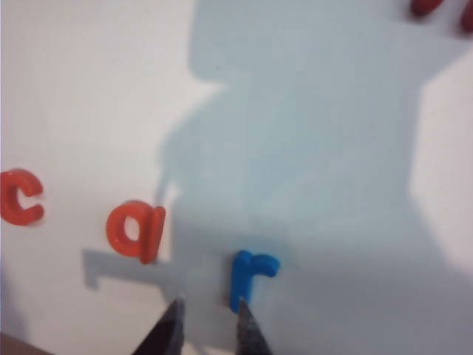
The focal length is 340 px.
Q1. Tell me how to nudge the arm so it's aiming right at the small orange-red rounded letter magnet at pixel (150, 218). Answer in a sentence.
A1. Relative to where the gripper currently aims, the small orange-red rounded letter magnet at pixel (150, 218) lies 3 cm left and 0 cm up.

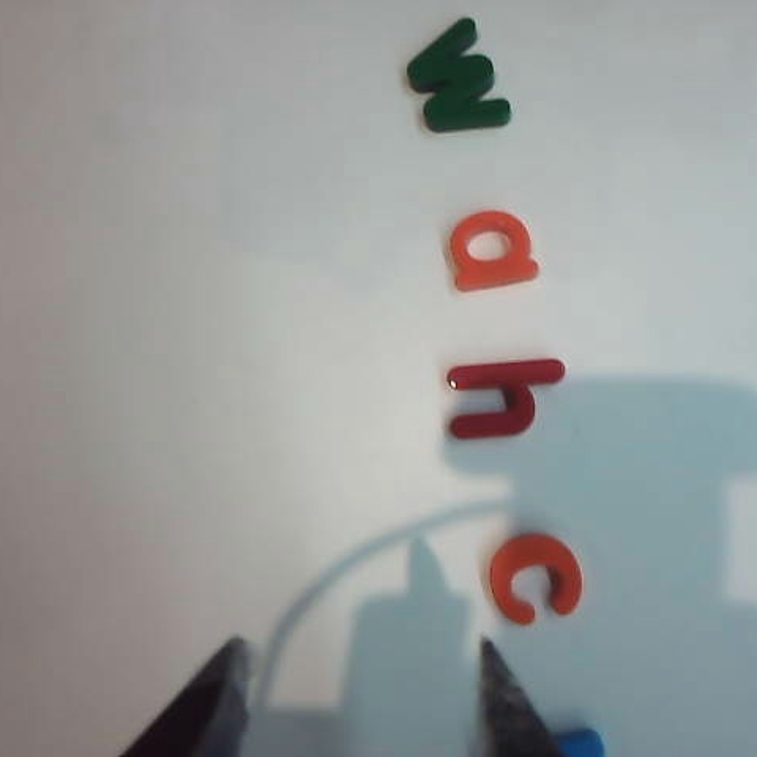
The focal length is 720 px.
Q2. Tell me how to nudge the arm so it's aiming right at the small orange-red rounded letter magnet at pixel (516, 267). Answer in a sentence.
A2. Relative to where the gripper currently aims, the small orange-red rounded letter magnet at pixel (516, 267) lies 3 cm right and 0 cm up.

